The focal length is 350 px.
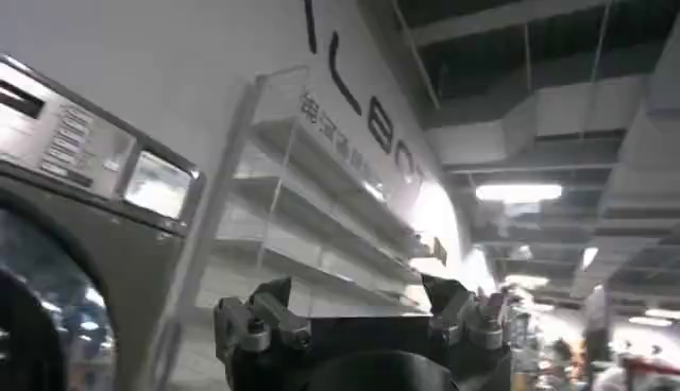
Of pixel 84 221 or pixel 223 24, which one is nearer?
pixel 84 221

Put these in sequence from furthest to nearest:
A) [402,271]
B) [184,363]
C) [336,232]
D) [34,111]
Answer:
[402,271] → [336,232] → [184,363] → [34,111]

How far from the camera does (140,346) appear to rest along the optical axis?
58.9 cm

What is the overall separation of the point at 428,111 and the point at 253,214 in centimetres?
477.1

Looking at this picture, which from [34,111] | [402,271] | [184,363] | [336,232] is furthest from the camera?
[402,271]

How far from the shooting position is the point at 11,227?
43.4cm

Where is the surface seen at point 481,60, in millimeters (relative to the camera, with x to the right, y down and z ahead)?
(2063, -2132, 5245)

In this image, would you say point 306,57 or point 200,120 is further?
point 306,57

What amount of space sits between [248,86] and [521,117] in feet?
15.925

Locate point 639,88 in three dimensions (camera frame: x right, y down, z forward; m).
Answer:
(3.881, -1.495, 4.582)

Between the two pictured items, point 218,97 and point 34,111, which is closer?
point 34,111

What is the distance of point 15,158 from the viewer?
42.6 centimetres

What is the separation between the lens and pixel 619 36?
166.55 inches

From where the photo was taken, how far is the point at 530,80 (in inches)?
200.12

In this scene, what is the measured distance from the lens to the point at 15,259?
0.436 meters

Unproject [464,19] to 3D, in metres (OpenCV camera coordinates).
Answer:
(1.386, -2.097, 4.013)

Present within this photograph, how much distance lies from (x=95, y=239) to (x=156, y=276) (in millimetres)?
130

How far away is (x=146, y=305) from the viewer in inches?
23.40

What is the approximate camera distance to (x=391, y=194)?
173.70 inches

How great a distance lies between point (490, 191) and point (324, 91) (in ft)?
19.024

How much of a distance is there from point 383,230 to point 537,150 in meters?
4.245

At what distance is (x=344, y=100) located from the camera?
130.41 inches

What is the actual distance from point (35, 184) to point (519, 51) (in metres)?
5.674
